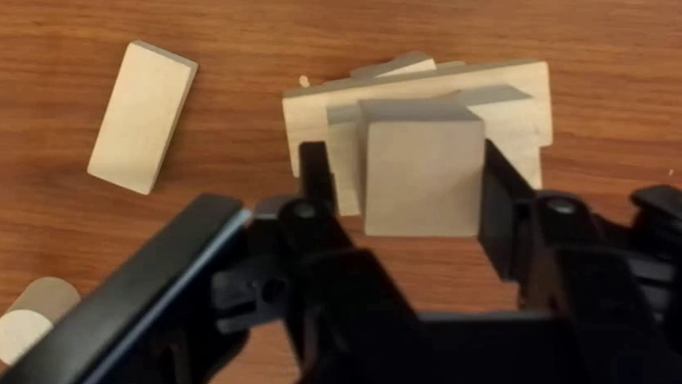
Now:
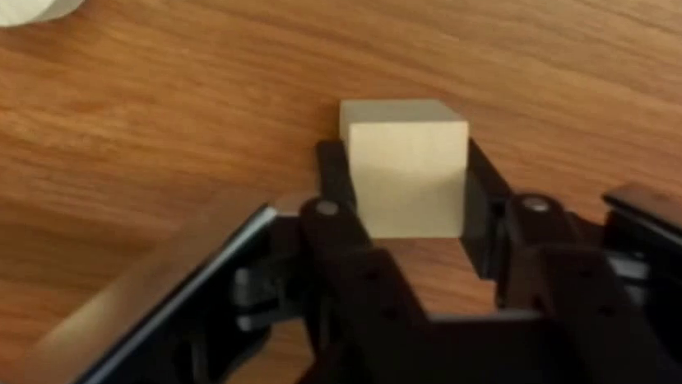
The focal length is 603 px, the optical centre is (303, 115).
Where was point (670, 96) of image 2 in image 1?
[445, 302]
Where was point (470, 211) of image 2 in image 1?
on the gripper
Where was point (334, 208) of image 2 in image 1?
on the gripper
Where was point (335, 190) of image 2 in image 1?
on the gripper
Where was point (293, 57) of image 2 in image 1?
hidden
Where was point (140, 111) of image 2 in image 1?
hidden
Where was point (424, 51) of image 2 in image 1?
hidden
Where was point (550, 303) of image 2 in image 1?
on the gripper
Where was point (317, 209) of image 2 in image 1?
on the gripper
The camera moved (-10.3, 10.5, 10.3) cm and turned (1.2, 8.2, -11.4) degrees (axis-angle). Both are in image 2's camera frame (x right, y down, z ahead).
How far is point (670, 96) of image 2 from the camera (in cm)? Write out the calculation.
Same point in image 1: (445, 302)
Lens distortion: small
Without the rotation = (445, 302) rotated by (-1.2, -8.2, 11.4) degrees = (317, 328)
Shift in x = 317 − 670 = -353 px
Pixels from centre = 317 − 303 = 14 px
Depth = (focal length × move right − pixels from centre × move ahead) ÷ shift = (603 × (-10.3) − 14 × 10.3) ÷ (-353) = (-6210.9 − 144.2) ÷ (-353) = -6355.1 ÷ (-353) = 18.0 cm
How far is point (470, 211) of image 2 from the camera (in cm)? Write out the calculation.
Same point in image 1: it moves with the camera, so can't triangulate
Depth ≈ 14.7 cm
